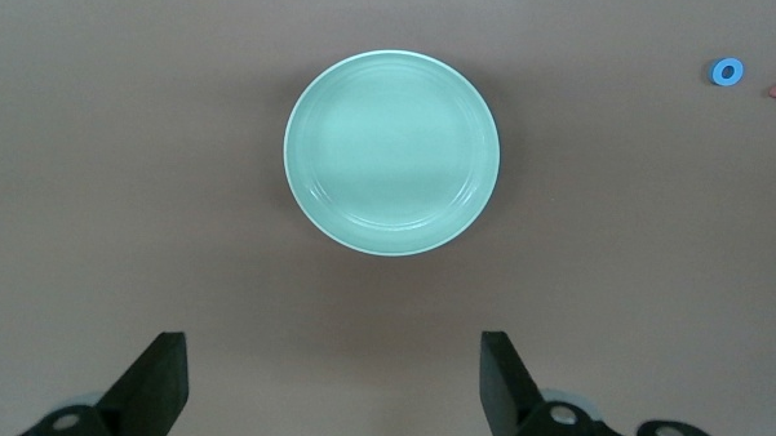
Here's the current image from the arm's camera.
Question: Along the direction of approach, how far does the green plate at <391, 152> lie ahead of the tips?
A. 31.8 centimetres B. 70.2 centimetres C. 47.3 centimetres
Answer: A

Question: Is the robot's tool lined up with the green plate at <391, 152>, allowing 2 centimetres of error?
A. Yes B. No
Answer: B

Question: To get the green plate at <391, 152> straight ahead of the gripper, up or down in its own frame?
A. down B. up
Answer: B

